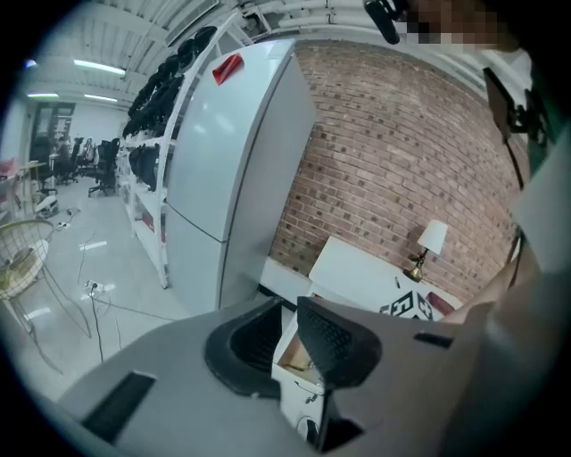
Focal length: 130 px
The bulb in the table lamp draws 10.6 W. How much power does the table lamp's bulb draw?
The table lamp's bulb draws 10.6 W.
Let me know the depth of the point at (390, 261). I need it in cm.
about 78.0 cm
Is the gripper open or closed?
The gripper is slightly open, with a narrow gap between its black fingers.
How far off is the point at (358, 176) from the drawer @ (294, 353)? I need it in cm.
about 99.6 cm
Using depth, how far is the point at (233, 233) from the point at (287, 294)? I need it in cm.
about 81.3 cm
Is the drawer @ (294, 353) less than 80 cm out from the lens?
yes
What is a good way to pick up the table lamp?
Grip it by its sturdy base or stem rather than the shade, and keep it upright.
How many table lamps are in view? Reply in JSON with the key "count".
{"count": 1}
